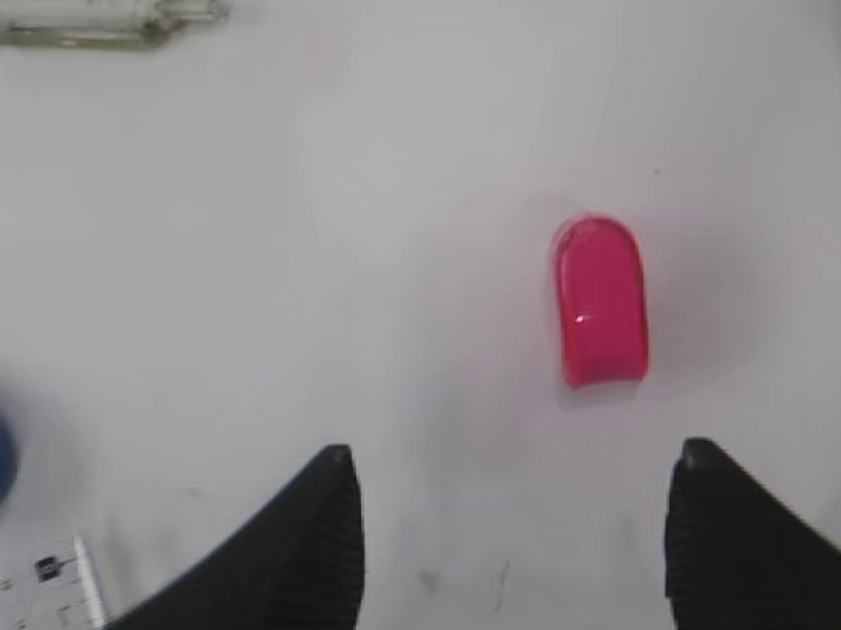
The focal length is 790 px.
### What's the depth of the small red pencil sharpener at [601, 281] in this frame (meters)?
Looks like 0.170 m.

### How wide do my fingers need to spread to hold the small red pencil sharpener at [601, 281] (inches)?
Roughly 0.7 in.

